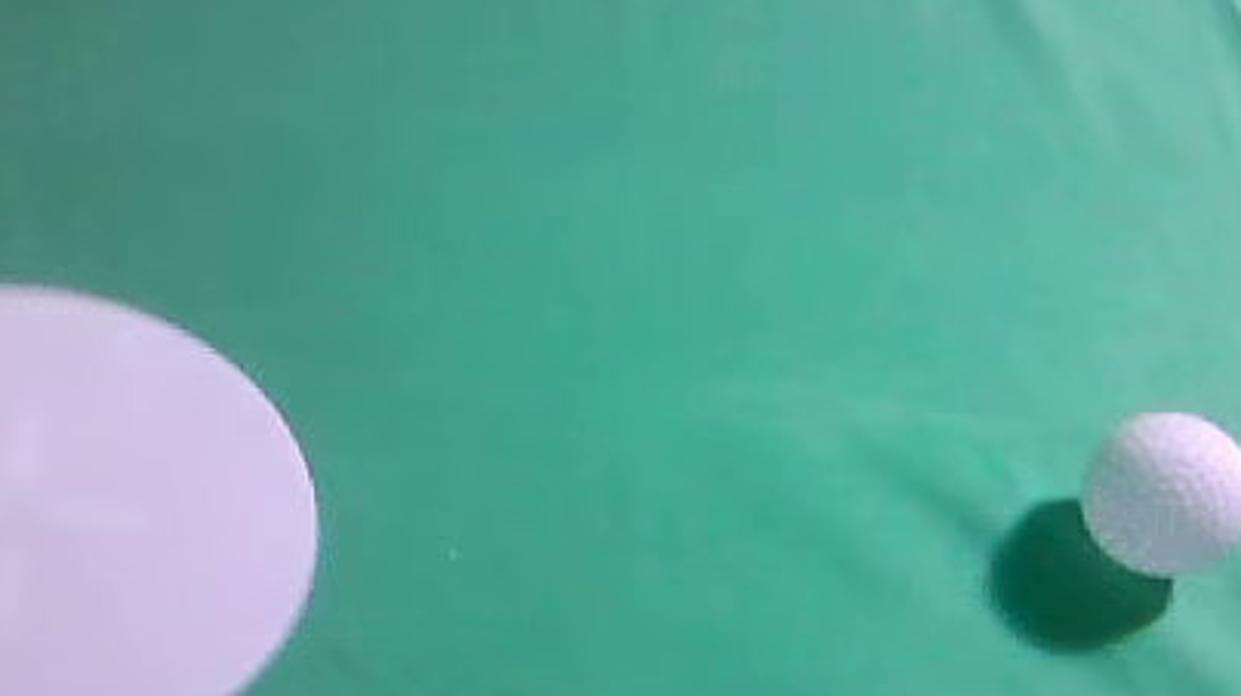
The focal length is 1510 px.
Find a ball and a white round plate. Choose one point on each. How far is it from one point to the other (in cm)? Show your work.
Ball: pixel (1171, 485), depth ≈ 35.4 cm
White round plate: pixel (20, 515), depth ≈ 31.6 cm
Gap across the image ≈ 25.1 cm
Depth gap = 35.4 - 31.6 = 3.8 cm
Total distance = √(gap across the image² + depth gap²) = √(25.1² + 3.8²) = 25.4 cm
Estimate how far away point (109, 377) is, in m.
0.340
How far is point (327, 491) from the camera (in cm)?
34.6
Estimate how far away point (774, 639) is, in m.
0.348
